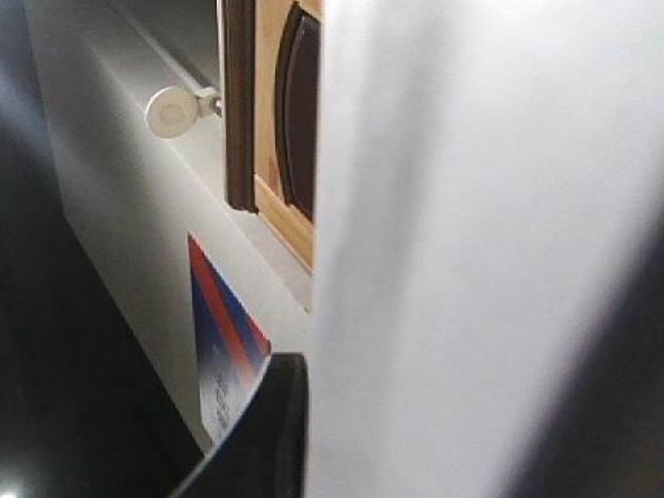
(1) Can you tell how far the paper at pixel (495,211) is from the camera?
Solution: 5.5 cm.
(2) Need depth of pixel (351,189) from the camera.
Solution: It's 7.3 cm away.
(3) Could you estimate how far pixel (328,461) is from the camera?
Solution: I'd estimate 8.6 cm.
(4) Between pixel (328,461) and the paper at pixel (495,211), what's the distance?
Solution: Around 4.2 cm, point to point.
